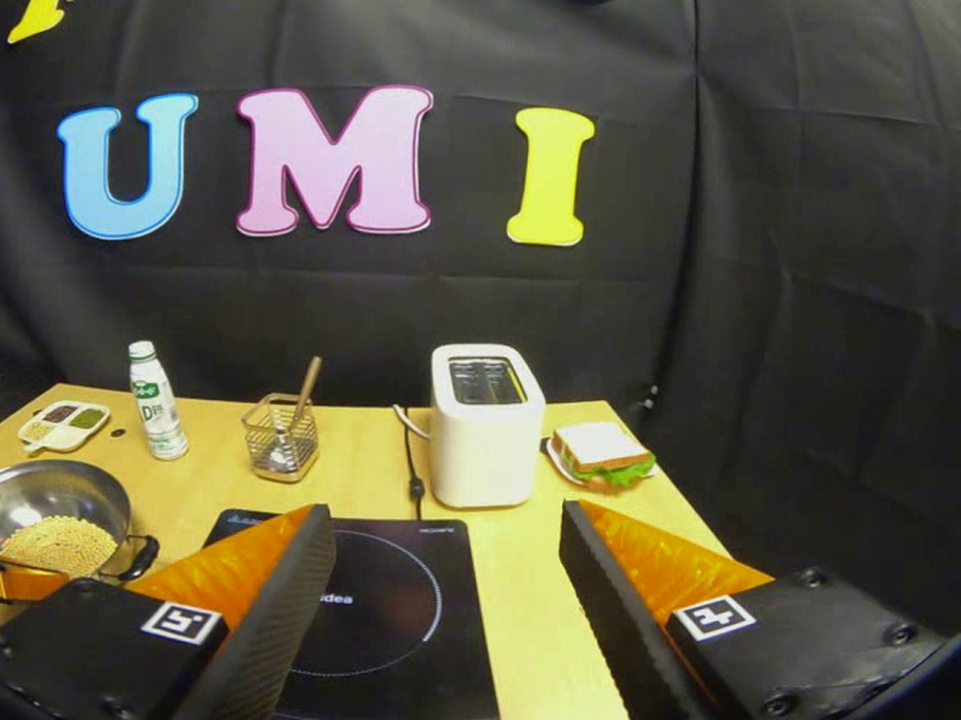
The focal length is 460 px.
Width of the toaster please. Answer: 130 mm.
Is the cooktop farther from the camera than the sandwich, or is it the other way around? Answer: The sandwich.
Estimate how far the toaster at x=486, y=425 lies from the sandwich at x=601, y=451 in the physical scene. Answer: 205 mm.
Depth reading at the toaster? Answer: 502 mm.
